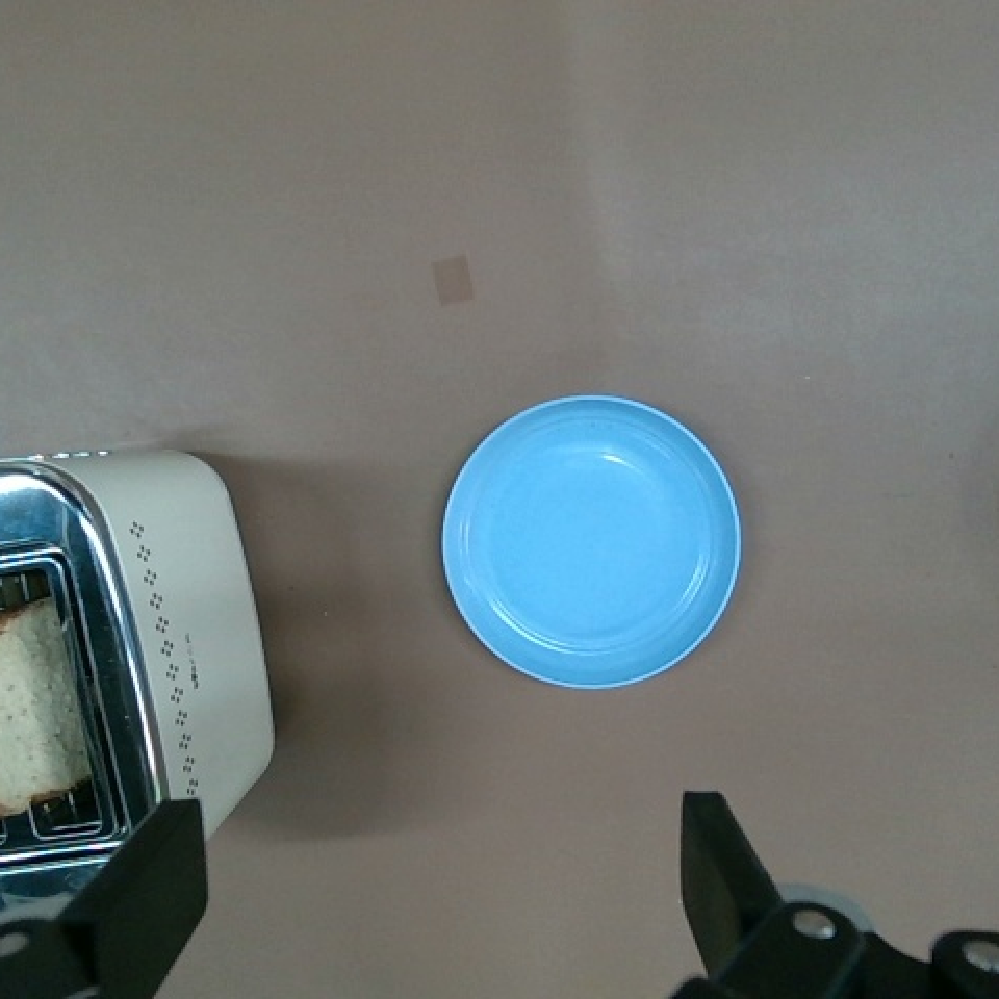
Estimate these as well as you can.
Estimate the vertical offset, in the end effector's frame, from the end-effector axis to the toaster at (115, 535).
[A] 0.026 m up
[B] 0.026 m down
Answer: [A]
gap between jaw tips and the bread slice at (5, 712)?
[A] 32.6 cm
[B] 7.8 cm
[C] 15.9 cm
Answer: [A]
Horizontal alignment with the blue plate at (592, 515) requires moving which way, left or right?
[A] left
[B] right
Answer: [B]
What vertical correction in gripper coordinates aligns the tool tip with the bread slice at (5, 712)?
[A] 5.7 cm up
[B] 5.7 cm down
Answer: [B]
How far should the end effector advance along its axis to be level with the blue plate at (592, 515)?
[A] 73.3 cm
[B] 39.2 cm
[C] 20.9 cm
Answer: [B]
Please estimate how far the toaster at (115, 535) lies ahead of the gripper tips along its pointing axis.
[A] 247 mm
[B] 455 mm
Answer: [A]
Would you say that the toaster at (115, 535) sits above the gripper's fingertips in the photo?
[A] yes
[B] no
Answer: [A]
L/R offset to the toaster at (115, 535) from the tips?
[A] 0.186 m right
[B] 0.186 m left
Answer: [B]
